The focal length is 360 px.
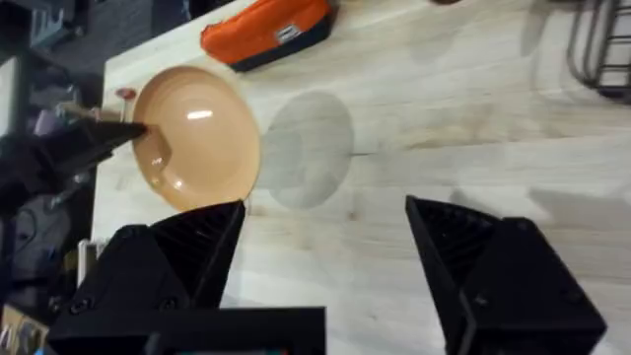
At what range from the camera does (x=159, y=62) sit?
82.7 centimetres

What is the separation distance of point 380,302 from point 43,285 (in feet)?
11.09

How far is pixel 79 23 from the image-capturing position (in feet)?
9.59

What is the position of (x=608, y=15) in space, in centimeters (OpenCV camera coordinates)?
(27.7, -15.1, 34.5)

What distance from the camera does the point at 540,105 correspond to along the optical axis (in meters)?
0.37

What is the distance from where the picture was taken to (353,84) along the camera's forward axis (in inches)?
20.03

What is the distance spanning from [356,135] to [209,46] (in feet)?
0.96

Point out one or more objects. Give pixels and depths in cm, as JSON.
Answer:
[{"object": "plate", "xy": [197, 136], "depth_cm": 42.1}]

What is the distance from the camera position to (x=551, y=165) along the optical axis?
1.182 feet

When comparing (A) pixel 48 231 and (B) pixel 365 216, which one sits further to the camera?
(A) pixel 48 231

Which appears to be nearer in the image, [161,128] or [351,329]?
[161,128]

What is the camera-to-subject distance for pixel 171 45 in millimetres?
804

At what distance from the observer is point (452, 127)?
1.386ft

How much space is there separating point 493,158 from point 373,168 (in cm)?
14.6

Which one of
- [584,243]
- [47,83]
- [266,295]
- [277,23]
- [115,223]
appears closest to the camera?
[584,243]

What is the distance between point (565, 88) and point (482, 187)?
0.13 m

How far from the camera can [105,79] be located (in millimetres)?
989

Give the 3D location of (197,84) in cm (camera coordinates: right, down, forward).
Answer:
(-13.3, -9.6, 39.4)
